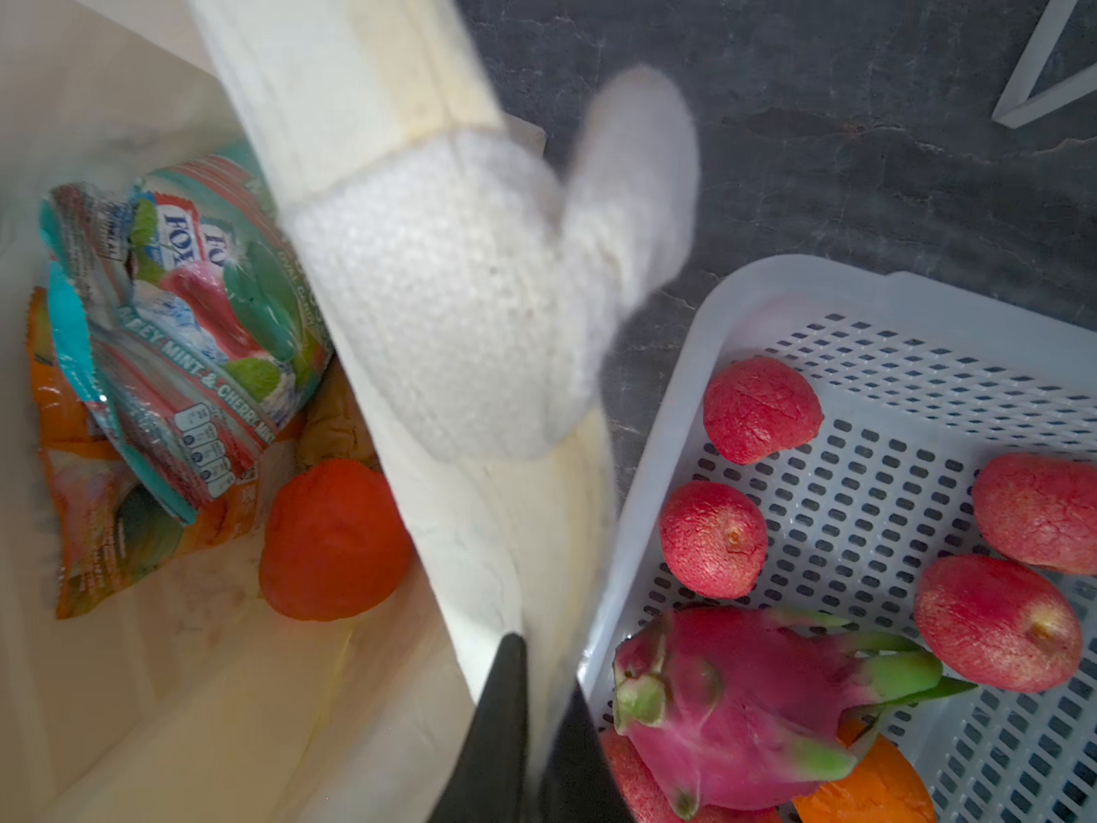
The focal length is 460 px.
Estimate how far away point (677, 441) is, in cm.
18.6
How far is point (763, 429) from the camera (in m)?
0.23
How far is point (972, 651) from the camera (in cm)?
22.4
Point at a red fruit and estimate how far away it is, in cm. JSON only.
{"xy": [1058, 512], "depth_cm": 21.1}
